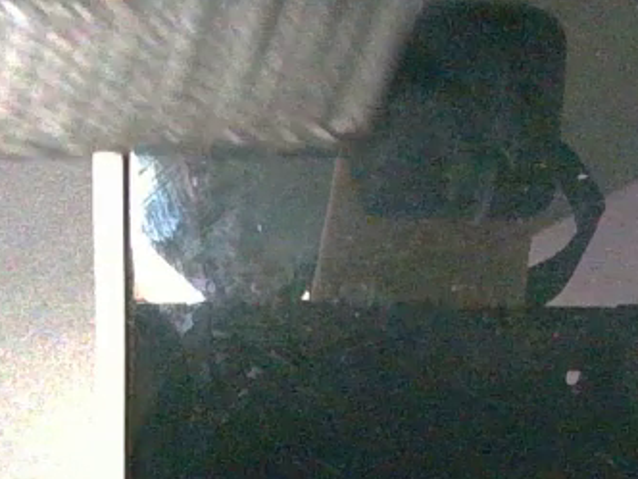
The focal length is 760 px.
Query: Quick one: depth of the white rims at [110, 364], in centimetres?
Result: 8.3 centimetres
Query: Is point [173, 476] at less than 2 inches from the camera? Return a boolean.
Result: False
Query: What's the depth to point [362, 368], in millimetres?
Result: 81 millimetres
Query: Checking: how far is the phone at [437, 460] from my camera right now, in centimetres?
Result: 8.0 centimetres
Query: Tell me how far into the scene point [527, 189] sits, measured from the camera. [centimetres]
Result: 7.8 centimetres
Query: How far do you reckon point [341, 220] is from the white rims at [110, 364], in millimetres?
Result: 29 millimetres
